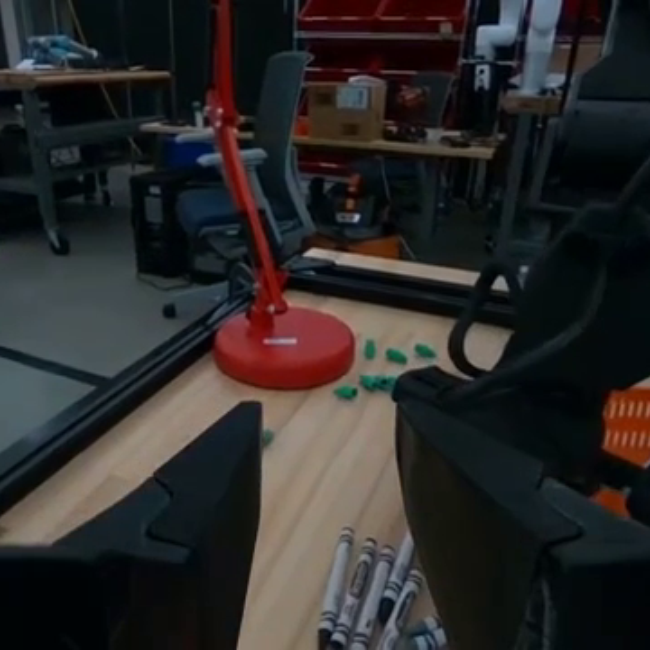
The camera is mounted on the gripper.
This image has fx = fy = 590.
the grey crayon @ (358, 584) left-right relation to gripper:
right
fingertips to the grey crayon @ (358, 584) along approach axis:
18 cm
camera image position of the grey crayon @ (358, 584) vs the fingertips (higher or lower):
lower
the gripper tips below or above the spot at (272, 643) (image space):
above
